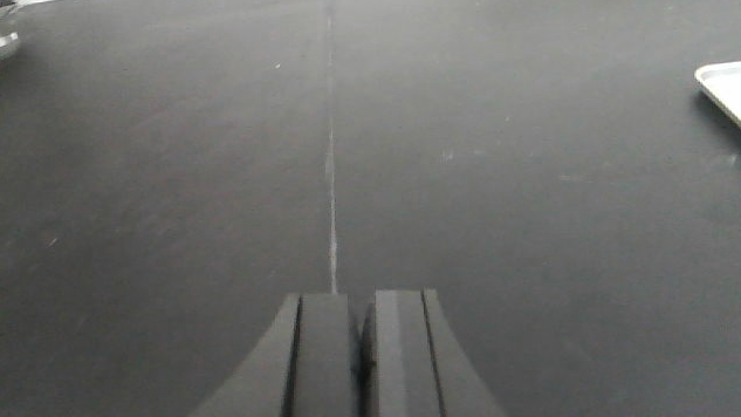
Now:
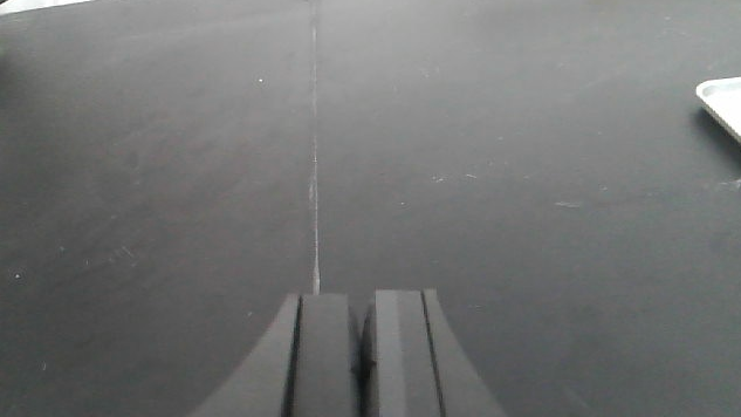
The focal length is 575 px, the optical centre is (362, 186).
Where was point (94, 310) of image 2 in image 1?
[126, 271]
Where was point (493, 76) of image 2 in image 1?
[501, 62]
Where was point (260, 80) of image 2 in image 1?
[277, 65]
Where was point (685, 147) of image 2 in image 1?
[684, 126]
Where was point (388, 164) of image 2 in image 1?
[400, 142]
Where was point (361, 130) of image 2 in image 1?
[374, 111]
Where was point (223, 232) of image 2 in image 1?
[244, 202]
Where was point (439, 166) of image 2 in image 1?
[449, 144]
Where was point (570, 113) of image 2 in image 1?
[575, 95]
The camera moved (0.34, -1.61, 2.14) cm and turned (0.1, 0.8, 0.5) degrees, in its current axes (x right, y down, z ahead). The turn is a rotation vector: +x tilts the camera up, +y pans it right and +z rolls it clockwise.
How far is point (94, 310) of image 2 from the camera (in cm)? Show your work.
In image 1: (126, 271)
Lens distortion: small
Corrected for the turn = (126, 271) rotated by (-0.1, -0.8, -0.5) degrees = (117, 275)
Shift in y = 275 - 310 = -35 px
Pixels from centre = 275 - 186 = 89 px
Depth = (focal length × move down - pixels from centre × move ahead) / shift = (575 × (-1.61) - 89 × 2.14) / (-35) = (-925.75 - 190.46) / (-35) = -1116.21 / (-35) = 31.9 cm
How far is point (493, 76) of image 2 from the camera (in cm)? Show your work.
In image 1: (501, 62)
Lens distortion: small
Corrected for the turn = (501, 62) rotated by (-0.1, -0.8, -0.5) degrees = (491, 62)
Shift in y = 62 - 76 = -14 px
Pixels from centre = 62 - 186 = -124 px
Depth = (focal length × move down - pixels from centre × move ahead) / shift = (575 × (-1.61) - (-124) × 2.14) / (-14) = (-925.75 - (-265.36)) / (-14) = -660.39 / (-14) = 47.2 cm
